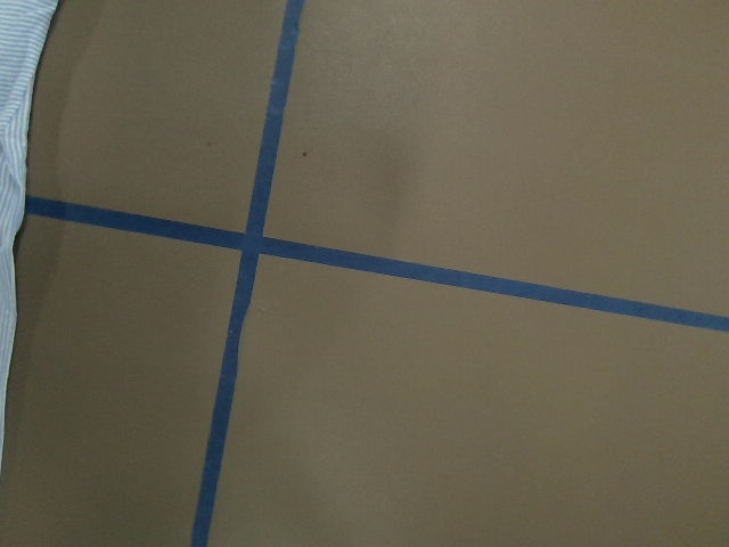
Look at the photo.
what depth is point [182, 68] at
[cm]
29.7 cm
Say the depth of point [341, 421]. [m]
0.319 m
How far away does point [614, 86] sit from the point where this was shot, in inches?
13.3 in
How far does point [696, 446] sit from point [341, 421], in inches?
9.7 in
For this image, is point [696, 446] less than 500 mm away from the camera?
Yes
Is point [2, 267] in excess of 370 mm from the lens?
No
